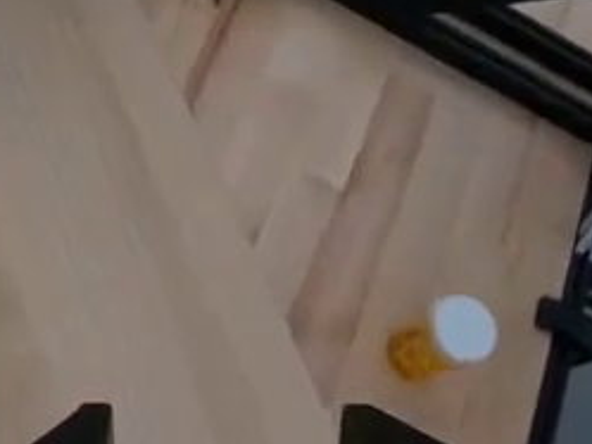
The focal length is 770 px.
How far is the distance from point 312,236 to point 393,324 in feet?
0.284

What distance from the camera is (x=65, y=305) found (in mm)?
334

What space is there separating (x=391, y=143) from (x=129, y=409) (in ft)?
1.230

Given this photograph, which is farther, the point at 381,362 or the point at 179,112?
the point at 381,362

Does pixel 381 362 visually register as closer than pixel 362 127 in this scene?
Yes

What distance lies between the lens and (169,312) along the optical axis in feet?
1.157

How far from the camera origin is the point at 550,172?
27.45 inches

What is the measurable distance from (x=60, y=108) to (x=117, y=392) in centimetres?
14.5

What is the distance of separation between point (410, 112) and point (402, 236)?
0.113 meters

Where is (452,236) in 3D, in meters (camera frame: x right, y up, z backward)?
(0.118, -0.013, -0.629)

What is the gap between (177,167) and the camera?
38.6 centimetres

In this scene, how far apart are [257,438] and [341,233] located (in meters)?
0.262

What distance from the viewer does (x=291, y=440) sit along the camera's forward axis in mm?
351

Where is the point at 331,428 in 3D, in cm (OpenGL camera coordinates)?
(1.6, -9.7, -36.2)

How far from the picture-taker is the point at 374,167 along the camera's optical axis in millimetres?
626

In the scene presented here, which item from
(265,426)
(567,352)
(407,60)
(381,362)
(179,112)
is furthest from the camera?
(407,60)

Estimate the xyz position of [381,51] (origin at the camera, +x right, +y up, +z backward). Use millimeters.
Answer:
(67, 140, -677)

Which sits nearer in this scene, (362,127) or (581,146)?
(362,127)

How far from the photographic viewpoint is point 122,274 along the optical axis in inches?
13.82

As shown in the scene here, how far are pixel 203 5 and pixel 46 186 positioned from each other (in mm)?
312

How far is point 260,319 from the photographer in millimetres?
370

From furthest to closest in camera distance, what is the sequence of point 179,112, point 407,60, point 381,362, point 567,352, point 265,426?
point 407,60 → point 567,352 → point 381,362 → point 179,112 → point 265,426

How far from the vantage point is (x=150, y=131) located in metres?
0.389
